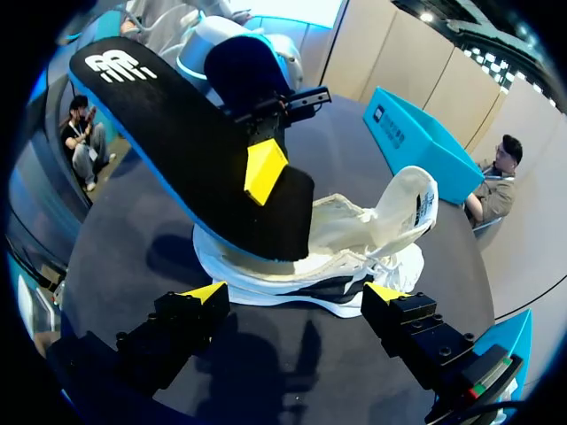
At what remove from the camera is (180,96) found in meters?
0.071

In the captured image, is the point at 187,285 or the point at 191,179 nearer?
the point at 191,179

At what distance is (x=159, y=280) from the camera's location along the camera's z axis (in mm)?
177

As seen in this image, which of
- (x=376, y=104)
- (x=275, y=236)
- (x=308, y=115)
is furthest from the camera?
(x=376, y=104)

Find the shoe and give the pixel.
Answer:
(353,253)

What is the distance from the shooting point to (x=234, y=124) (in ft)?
0.359

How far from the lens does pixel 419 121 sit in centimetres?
54.6

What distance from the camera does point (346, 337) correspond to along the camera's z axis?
0.190m

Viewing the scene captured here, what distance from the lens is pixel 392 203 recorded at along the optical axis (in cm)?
14.9

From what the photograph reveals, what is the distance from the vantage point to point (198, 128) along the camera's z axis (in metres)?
0.079

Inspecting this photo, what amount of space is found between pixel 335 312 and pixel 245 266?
127 mm

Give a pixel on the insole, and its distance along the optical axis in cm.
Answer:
(177,141), 6.7 cm

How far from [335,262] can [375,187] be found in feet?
0.946

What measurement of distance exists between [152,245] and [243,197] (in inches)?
7.70

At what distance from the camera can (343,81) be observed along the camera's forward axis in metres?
1.500

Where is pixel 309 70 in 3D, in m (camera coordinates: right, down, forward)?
(0.129, -1.411, 1.374)

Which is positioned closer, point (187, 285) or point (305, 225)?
point (305, 225)

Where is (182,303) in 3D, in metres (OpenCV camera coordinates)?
(-0.052, 0.039, 0.067)

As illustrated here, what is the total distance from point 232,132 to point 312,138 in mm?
345
